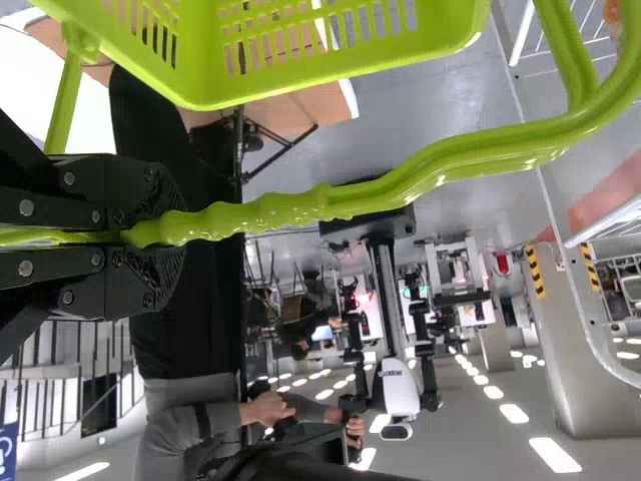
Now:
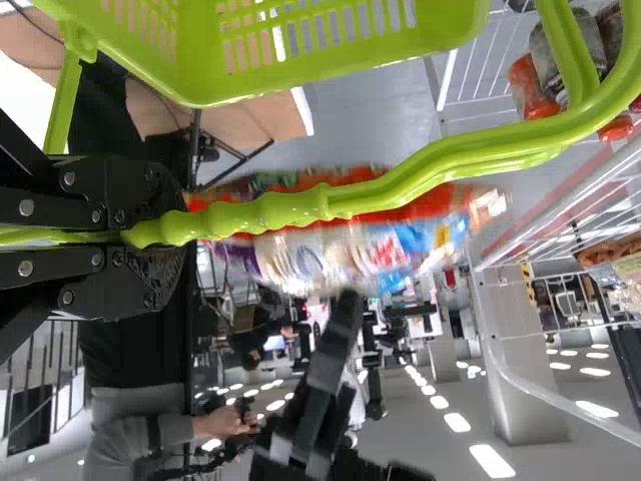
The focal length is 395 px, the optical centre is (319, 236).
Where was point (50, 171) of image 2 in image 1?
on the gripper
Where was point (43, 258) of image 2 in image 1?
on the gripper
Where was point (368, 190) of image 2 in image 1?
moved
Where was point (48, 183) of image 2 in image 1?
on the gripper
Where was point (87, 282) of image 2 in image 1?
on the gripper
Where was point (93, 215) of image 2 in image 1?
on the gripper
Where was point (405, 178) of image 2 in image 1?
moved
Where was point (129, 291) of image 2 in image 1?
on the gripper
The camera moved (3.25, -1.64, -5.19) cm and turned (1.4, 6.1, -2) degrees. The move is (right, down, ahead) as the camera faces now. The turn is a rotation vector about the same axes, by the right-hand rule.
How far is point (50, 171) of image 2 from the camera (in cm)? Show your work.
Match in image 1: it moves with the camera, so can't triangulate
Estimated depth ≈ 13.3 cm
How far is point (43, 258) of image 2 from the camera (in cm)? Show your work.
Match in image 1: it moves with the camera, so can't triangulate
Estimated depth ≈ 12.3 cm
